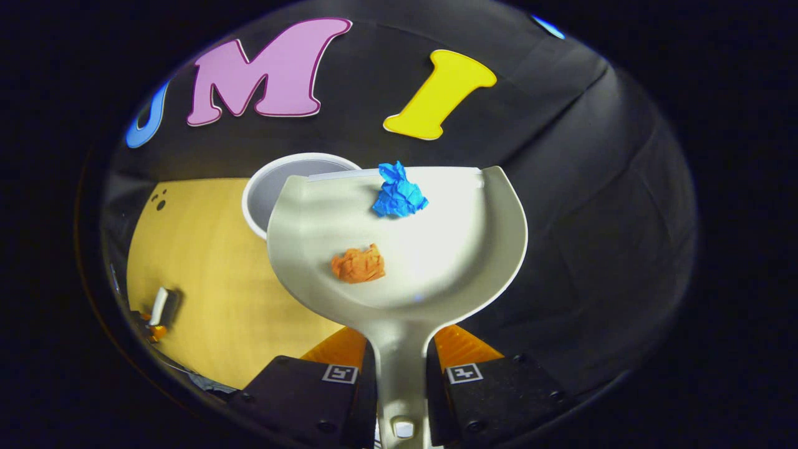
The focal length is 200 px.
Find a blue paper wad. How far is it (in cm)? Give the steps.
Position in the image: (398, 193)
Edge pixels: (372, 205), (409, 181)
Apparent span = sqrt((409 - 372)**2 + (205 - 181)**2) = 44 px
Physical span ~ 4.0 cm
Depth = focal length * physical span / apparent span = 200 * 4.0 / 44 = 18.2 cm
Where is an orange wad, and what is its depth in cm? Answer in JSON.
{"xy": [358, 264], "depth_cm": 15.6}
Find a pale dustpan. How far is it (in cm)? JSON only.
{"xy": [436, 249], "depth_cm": 17.1}
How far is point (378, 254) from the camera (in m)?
0.166
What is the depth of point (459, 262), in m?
0.165
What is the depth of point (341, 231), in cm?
17.4
